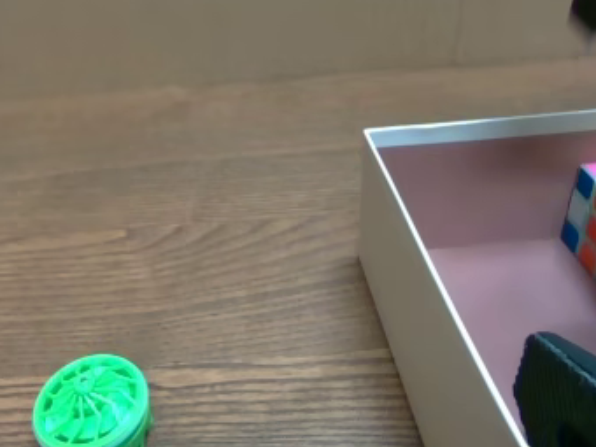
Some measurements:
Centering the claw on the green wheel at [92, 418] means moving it 7 centimeters left and 14 centimeters down.
